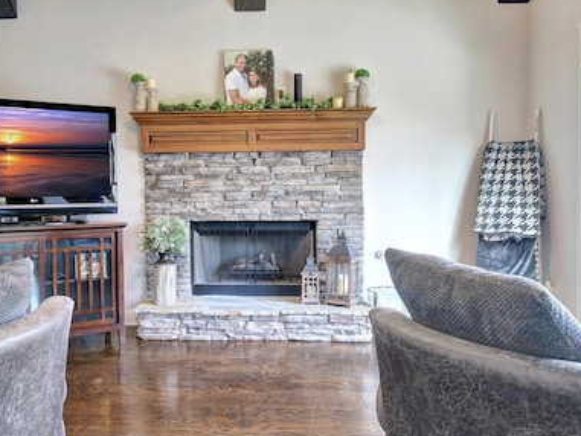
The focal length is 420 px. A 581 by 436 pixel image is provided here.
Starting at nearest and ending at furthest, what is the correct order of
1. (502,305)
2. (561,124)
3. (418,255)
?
(502,305) → (418,255) → (561,124)

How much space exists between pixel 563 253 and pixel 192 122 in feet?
9.63

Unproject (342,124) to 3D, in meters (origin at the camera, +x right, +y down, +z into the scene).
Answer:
(0.39, -0.76, 3.40)

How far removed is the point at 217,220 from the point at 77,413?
5.94ft

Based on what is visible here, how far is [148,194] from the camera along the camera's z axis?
11.2 feet

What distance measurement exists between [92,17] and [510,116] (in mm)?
3601

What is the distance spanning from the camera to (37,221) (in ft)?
9.38

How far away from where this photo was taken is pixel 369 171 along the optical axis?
3608 millimetres

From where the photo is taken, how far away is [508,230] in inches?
137

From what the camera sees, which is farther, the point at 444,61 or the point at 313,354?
the point at 444,61

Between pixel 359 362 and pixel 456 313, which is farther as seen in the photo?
pixel 359 362

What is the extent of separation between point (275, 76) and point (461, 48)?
1.55 meters

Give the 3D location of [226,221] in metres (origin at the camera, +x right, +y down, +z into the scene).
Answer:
(-0.57, 0.03, 3.56)

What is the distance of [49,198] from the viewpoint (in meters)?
2.88

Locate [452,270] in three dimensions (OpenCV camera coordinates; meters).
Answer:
(0.45, 0.15, 1.27)

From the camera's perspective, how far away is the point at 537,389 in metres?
1.05

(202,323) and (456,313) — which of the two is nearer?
(456,313)

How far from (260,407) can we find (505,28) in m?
3.48

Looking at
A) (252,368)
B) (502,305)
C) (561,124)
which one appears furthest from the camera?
(561,124)

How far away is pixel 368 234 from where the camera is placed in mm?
3650

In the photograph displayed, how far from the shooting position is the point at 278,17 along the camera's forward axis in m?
3.44

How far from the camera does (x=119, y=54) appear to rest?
3.33m

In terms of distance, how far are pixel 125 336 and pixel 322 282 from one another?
1.62 meters
